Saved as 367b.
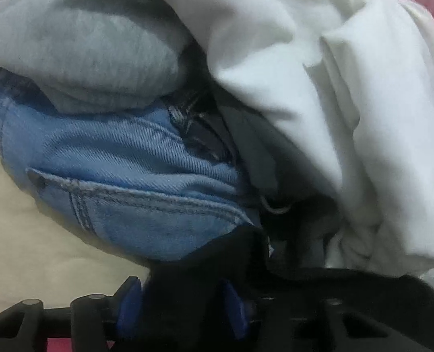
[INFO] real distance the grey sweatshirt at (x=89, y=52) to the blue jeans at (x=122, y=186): 0.06 m
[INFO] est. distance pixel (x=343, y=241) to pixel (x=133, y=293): 0.12 m
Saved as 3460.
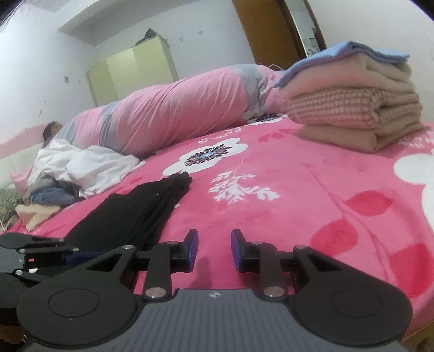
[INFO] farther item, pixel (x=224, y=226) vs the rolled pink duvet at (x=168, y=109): the rolled pink duvet at (x=168, y=109)
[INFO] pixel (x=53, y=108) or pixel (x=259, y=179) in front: pixel (x=259, y=179)
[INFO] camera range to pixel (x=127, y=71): 1.98 m
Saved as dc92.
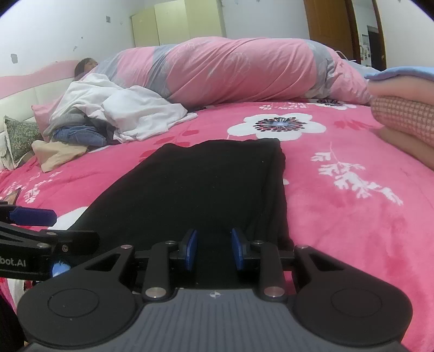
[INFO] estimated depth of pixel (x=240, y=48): 0.61 m
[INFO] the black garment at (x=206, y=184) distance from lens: 0.23 m
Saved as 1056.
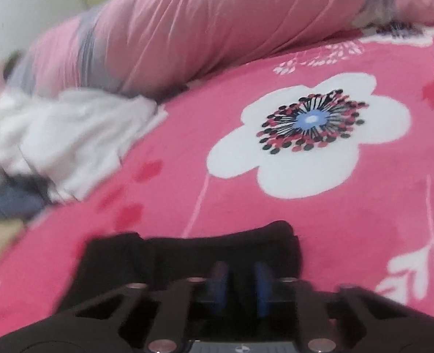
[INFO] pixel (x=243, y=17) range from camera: 0.47 m
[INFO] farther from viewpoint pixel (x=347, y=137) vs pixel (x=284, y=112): pixel (x=284, y=112)
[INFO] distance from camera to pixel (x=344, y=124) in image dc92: 0.46 m
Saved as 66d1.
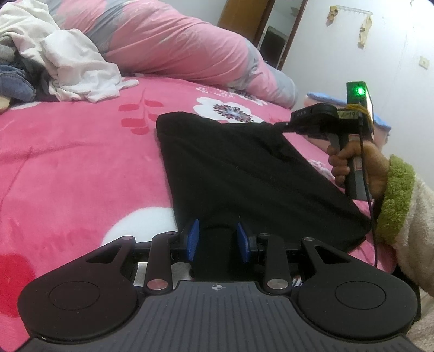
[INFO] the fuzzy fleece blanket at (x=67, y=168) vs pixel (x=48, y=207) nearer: pixel (x=48, y=207)
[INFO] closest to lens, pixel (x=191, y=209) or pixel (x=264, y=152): pixel (x=191, y=209)
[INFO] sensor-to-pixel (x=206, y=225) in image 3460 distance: 0.22 m
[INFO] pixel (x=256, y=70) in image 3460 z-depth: 0.85 m
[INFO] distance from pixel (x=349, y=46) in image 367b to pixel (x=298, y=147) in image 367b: 0.06 m
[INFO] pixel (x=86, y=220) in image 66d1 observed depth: 0.13 m
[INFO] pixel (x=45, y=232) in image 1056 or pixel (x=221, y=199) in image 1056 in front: pixel (x=221, y=199) in image 1056
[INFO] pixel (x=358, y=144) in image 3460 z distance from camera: 0.28 m
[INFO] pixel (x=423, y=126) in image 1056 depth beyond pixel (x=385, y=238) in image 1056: 0.07 m
